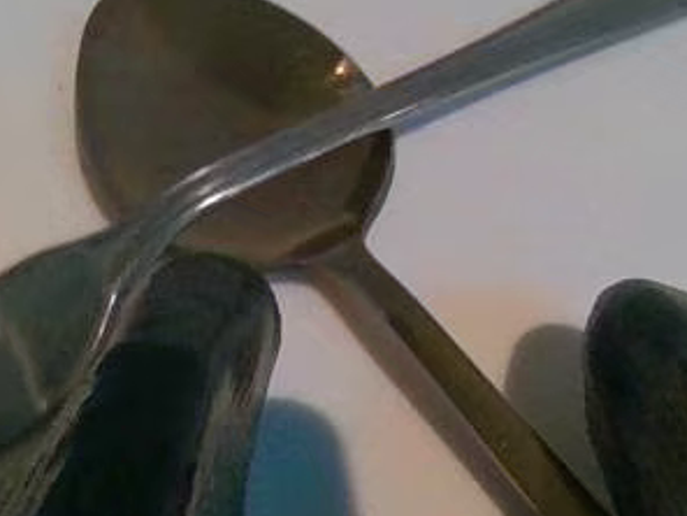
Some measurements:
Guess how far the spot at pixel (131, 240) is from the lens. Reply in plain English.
By my estimate, the spot at pixel (131, 240) is 5.2 in from the camera.
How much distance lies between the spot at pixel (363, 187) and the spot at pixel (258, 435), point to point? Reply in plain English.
As the crow flies, the spot at pixel (363, 187) to the spot at pixel (258, 435) is 1.6 in.
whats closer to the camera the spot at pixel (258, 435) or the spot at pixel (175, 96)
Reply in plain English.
Of the two, the spot at pixel (258, 435) and the spot at pixel (175, 96), the one nearest the camera is the spot at pixel (258, 435).
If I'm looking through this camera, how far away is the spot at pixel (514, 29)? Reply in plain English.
Measured from the camera, the spot at pixel (514, 29) is 5.7 in away.
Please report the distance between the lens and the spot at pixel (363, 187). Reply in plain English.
The range from the camera to the spot at pixel (363, 187) is 5.2 in.
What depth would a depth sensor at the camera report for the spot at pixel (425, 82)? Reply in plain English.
From where the picture was taken, the spot at pixel (425, 82) is about 5.5 in away.
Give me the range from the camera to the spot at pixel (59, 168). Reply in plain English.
The distance from the camera to the spot at pixel (59, 168) is 5.5 in.
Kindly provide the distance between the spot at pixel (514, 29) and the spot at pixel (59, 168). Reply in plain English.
The 3D distance between the spot at pixel (514, 29) and the spot at pixel (59, 168) comes to 2.9 in.
